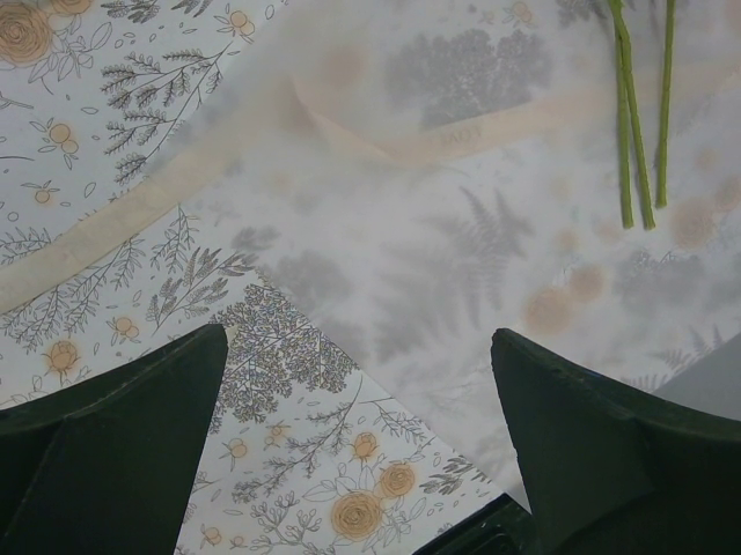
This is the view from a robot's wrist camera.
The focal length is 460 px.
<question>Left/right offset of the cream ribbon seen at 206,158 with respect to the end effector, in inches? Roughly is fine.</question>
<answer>4 in left</answer>
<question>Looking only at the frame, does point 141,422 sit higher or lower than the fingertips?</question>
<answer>lower</answer>
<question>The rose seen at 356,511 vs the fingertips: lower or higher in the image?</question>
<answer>lower</answer>
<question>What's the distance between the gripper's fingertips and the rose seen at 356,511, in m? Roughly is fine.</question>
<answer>0.25 m</answer>
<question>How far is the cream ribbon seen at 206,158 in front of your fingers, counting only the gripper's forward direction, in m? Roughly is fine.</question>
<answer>0.18 m</answer>
